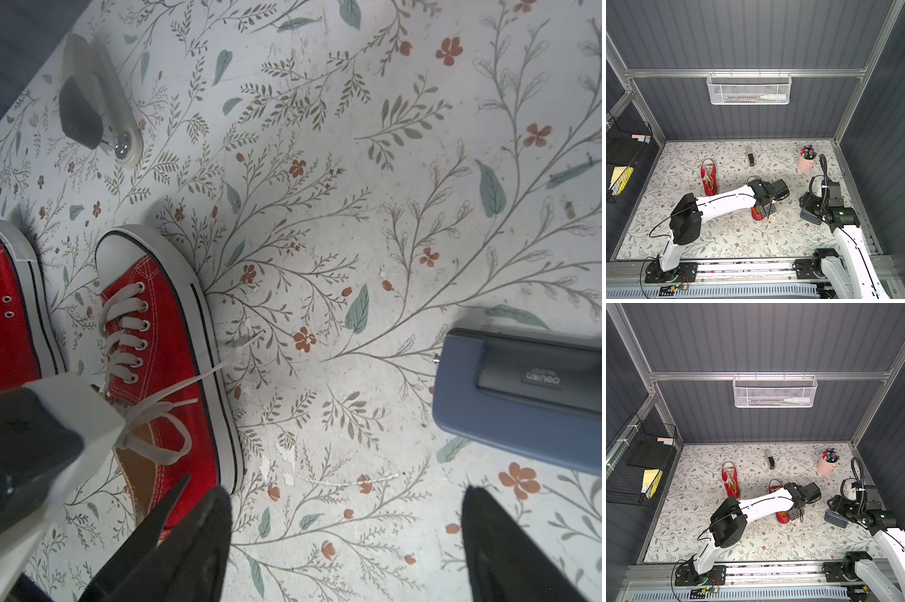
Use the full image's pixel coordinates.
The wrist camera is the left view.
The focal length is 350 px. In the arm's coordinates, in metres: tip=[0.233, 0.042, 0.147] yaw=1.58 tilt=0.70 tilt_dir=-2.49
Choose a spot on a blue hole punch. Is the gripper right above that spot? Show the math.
Blue hole punch: at (560, 413)
Where the gripper would land: (453, 412)
Offset right in the picture ≈ 0.054 m
Offset up in the picture ≈ 0.013 m
Picture right, in the arm's axes = (cos(yaw), sin(yaw)) = (cos(1.58), sin(1.58)) = (-0.009, 1.000)
Picture up, in the arm's axes = (-sin(yaw), cos(yaw)) = (-1.000, -0.009)
Move = offset right × picture right + offset up × picture up = 0.054 × (-0.009, 1.000) + 0.013 × (-1.000, -0.009) = (-0.013, 0.054) m
New position = tip + move = (0.233, 0.042) + (-0.013, 0.054) = (0.220, 0.096) m
Length of the move = √((-0.013)² + 0.054²) = 0.056 m
Lined up (within 0.02 m)? 0.056 ≥ 0.02, so no
